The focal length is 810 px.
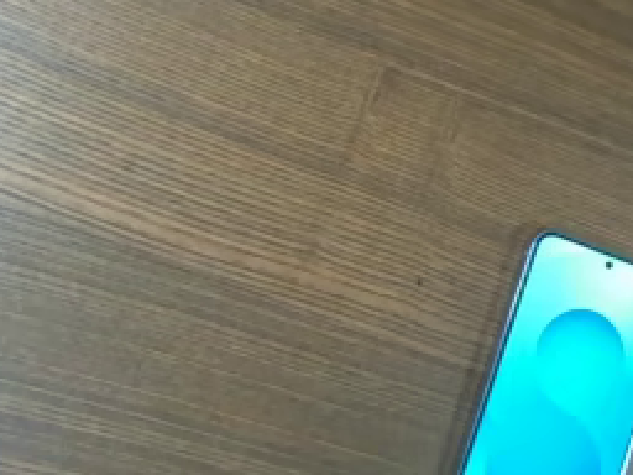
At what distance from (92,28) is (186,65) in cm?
3.7

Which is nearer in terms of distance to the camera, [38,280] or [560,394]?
[38,280]

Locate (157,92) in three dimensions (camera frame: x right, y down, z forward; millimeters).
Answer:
(-60, -56, 309)

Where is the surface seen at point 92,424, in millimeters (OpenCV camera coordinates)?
(-82, 68, 308)

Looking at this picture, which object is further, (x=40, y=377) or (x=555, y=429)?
(x=555, y=429)

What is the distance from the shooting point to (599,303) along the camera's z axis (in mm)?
331

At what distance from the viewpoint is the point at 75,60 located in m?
0.304

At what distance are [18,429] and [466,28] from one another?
0.233 metres

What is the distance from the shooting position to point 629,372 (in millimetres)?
333

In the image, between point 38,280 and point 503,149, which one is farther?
point 503,149

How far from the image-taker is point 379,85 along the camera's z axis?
1.060ft

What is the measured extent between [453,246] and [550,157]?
0.058 m

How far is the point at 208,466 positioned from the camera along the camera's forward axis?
1.033ft

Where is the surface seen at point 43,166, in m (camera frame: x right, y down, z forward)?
(-0.100, -0.026, 0.303)

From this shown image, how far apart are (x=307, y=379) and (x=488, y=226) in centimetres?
9.7

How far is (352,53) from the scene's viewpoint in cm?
32.1

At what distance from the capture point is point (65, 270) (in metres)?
0.305

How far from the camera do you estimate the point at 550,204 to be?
1.102ft

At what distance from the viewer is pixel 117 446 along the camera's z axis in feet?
1.014

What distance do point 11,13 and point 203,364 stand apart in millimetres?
149
